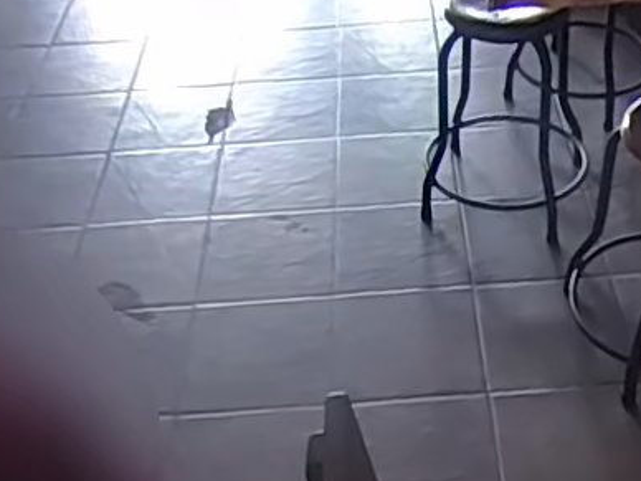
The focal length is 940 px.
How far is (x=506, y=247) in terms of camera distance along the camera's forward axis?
199.3 centimetres

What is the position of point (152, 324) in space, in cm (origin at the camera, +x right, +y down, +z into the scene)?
(-34.1, 17.3, 196.6)

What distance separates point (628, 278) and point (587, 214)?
0.18 metres

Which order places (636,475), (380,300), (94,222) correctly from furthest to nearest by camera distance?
1. (94,222)
2. (380,300)
3. (636,475)

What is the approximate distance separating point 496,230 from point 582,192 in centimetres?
21.2

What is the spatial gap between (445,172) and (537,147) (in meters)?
0.28

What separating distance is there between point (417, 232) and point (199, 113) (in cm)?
87.7

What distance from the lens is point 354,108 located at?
258.2cm

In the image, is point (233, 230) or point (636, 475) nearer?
point (636, 475)

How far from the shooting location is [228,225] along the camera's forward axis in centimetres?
216.7

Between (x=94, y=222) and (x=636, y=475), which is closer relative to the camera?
(x=636, y=475)

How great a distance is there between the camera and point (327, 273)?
6.663 feet

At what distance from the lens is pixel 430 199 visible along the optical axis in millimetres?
2107

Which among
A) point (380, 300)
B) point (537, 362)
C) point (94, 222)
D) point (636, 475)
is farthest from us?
point (94, 222)

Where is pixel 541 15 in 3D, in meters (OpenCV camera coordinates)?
(0.415, -0.424, 1.731)

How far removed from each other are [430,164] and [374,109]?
1.483 feet

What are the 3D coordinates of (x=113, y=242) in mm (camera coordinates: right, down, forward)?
(-471, 4, 2199)

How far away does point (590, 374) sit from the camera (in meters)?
1.75

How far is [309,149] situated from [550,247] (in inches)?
27.39

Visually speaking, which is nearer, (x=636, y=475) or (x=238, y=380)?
(x=636, y=475)

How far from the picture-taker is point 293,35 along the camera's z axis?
279.3 centimetres

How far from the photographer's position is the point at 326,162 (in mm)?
2310

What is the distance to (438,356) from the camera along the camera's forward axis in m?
1.83
